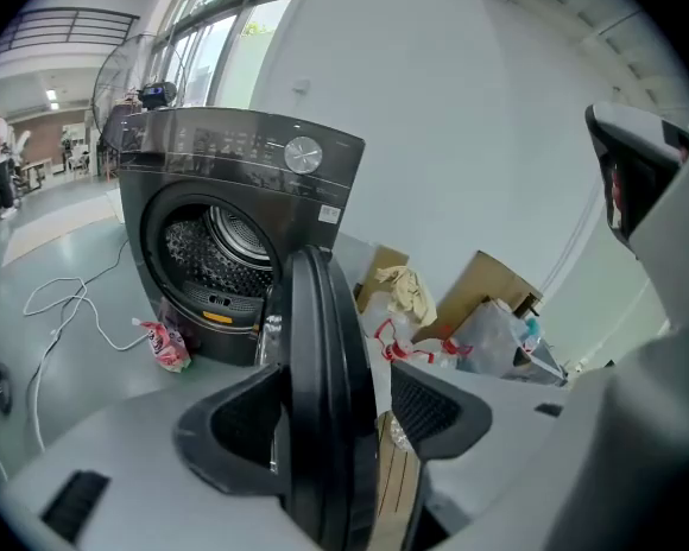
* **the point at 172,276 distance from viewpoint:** 43.2 centimeters
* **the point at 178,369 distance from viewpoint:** 49.6 centimeters
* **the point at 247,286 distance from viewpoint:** 54.6 centimeters
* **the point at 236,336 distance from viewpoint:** 53.3 centimeters
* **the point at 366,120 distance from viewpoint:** 79.7 centimeters
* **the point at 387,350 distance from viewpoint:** 52.5 centimeters
